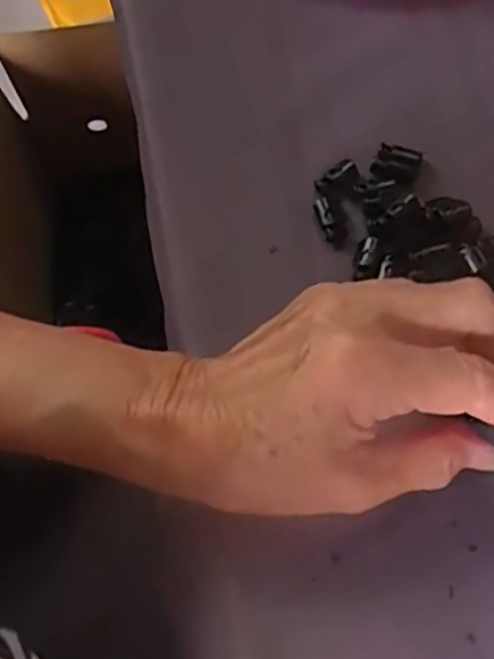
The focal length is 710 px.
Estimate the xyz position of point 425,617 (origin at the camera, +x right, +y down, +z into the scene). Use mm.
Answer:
(65, 104, 266)

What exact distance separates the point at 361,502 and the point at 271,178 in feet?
0.514

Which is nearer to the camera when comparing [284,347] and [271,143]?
[284,347]

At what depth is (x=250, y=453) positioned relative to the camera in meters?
0.236

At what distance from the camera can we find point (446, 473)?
0.808ft

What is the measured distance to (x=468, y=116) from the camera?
34.0cm

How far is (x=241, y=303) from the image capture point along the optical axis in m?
0.330

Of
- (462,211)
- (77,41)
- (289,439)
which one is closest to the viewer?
(289,439)

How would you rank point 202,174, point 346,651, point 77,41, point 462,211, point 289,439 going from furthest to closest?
point 77,41 → point 202,174 → point 462,211 → point 346,651 → point 289,439

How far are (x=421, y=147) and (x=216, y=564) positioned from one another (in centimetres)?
20.8

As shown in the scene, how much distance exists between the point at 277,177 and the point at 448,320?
5.17 inches

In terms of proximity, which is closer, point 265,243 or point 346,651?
point 346,651

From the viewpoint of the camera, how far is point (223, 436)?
0.240 meters

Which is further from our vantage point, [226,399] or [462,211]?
[462,211]

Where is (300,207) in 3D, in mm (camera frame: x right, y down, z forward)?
(25, -57, 323)

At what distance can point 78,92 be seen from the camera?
2.450 feet

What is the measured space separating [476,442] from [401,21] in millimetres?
231

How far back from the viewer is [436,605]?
0.267 meters

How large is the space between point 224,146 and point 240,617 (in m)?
0.205

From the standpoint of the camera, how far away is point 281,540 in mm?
281

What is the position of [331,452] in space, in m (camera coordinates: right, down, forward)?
(0.027, 0.039, 0.231)

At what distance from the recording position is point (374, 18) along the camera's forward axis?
14.10 inches

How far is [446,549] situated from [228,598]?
0.277ft
